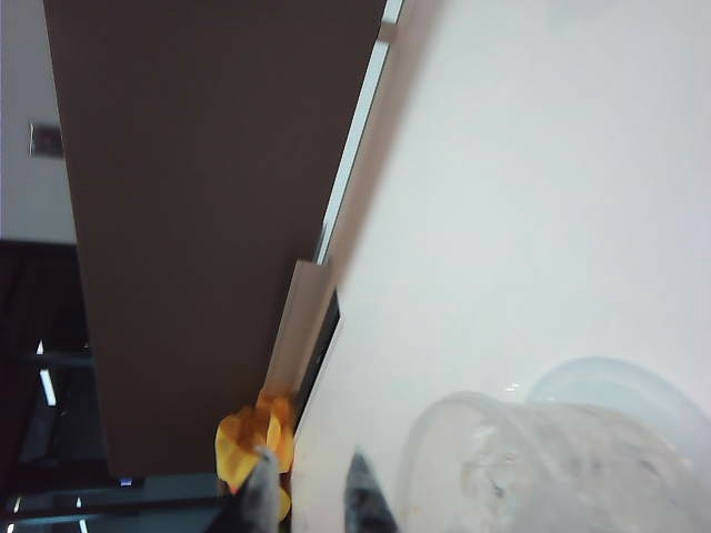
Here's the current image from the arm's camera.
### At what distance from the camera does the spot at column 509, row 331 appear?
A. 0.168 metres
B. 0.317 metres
B. 0.317 metres

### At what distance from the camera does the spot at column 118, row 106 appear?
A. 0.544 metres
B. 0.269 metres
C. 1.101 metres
A. 0.544 metres

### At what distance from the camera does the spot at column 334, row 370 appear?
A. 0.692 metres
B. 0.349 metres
A. 0.692 metres

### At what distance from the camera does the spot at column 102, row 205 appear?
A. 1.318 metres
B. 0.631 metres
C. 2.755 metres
B. 0.631 metres

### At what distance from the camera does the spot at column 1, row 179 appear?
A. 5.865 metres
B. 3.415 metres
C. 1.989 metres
C. 1.989 metres

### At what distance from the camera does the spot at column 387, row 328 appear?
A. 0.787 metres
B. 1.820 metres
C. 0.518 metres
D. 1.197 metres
C. 0.518 metres

